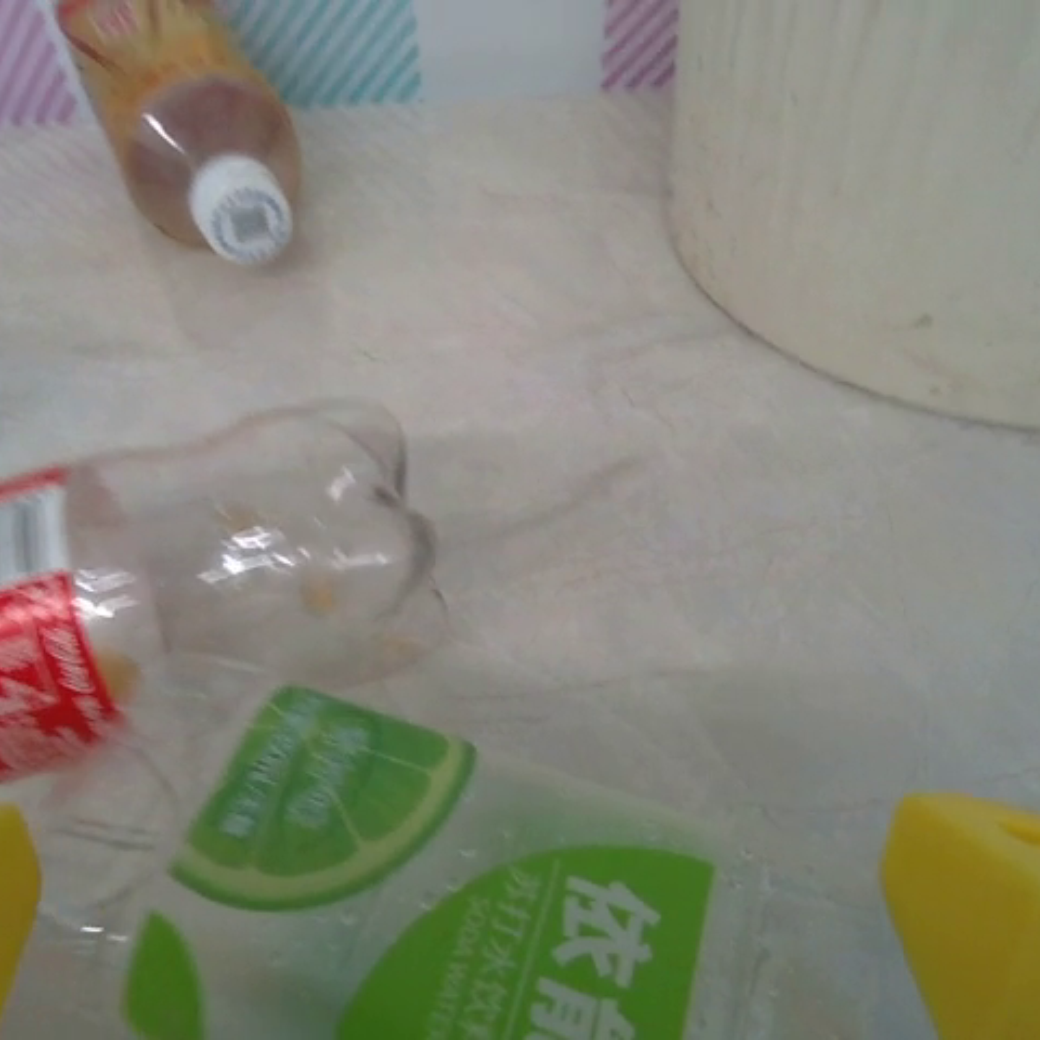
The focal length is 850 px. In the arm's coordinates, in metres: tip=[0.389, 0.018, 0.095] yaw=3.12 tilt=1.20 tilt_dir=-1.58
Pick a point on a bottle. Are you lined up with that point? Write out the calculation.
Bottle: at (200, 131)
Spot straight below the gripper: (465, 918)
Error right in the picture ≈ -0.087 m
Error up in the picture ≈ 0.260 m
Picture right, in the arm's axes = (cos(yaw), sin(yaw)) = (cos(3.12), sin(3.12)) = (-1.000, 0.022)
Picture up, in the arm's axes = (-sin(yaw), cos(yaw)) = (-0.022, -1.000)
Move = error right × picture right + error up × picture up = -0.087 × (-1.000, 0.022) + 0.260 × (-0.022, -1.000) = (0.081, -0.262) m
Goal = tip + move = (0.389, 0.018) + (0.081, -0.262) = (0.470, -0.244) m
Distance to move = √(0.081² + (-0.262)²) = 0.274 m
Lined up (within 0.02 m)? 0.274 ≥ 0.02, so no
